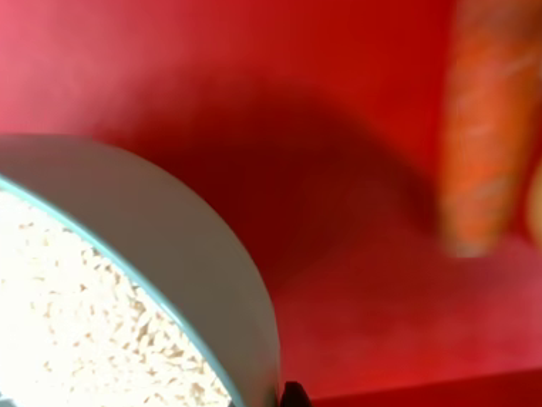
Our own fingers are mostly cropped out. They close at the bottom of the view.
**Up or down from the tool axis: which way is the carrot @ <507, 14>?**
up

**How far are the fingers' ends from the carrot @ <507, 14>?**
104 mm

